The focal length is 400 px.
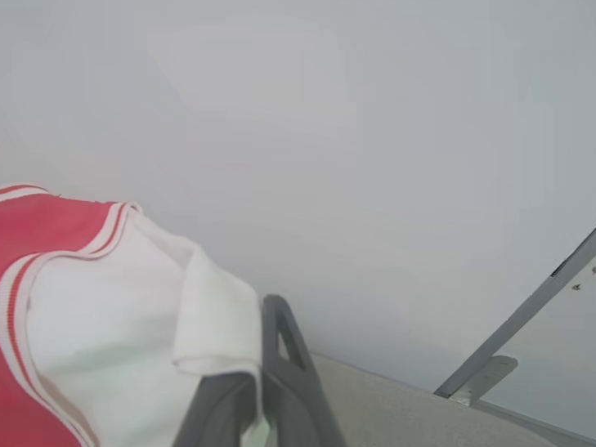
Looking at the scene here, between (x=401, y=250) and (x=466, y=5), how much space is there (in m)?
0.301

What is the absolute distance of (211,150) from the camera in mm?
513

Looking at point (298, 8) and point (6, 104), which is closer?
point (298, 8)

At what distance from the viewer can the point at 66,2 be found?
1.362ft

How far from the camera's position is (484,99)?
42.1 centimetres

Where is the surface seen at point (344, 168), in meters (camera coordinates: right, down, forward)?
(0.055, -0.065, 0.499)

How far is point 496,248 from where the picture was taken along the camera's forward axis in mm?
537

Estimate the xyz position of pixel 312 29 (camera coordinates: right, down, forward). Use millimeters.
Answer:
(13, -188, 402)

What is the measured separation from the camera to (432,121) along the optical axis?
1.457ft

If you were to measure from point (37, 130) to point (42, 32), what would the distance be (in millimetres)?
147

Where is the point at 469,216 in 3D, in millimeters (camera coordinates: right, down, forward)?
(205, -7, 515)

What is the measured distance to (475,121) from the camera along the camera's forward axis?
43.7cm

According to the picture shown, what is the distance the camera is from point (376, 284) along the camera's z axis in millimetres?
620

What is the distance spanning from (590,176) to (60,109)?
2.059ft

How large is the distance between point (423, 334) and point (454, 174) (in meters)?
0.304

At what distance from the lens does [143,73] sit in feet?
1.502

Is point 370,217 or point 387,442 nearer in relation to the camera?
point 387,442

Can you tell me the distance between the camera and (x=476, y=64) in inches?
15.80

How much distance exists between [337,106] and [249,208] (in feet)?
0.623

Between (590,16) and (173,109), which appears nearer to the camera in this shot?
(590,16)

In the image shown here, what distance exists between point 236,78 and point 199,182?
0.527ft
